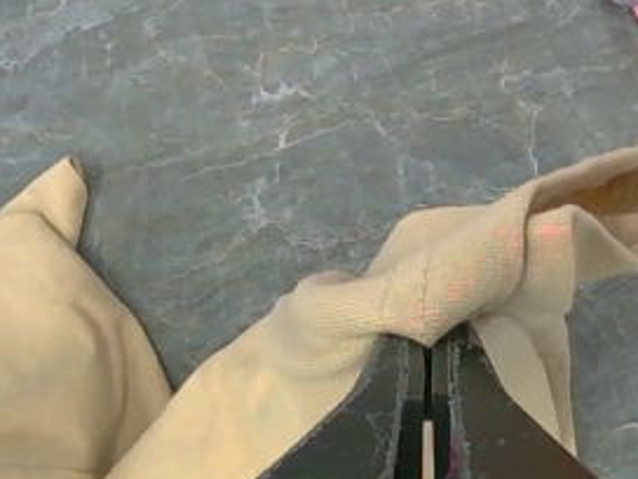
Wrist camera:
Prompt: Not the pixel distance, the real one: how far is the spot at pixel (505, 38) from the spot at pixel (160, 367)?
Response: The distance is about 24.8cm.

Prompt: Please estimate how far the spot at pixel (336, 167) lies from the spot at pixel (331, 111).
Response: 3.3cm

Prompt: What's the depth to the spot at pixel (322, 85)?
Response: Maybe 50.6cm.

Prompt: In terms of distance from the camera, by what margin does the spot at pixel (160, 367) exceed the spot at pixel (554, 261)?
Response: Approximately 33.5cm.

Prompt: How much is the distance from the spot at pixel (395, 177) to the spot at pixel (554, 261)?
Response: Roughly 33.7cm.

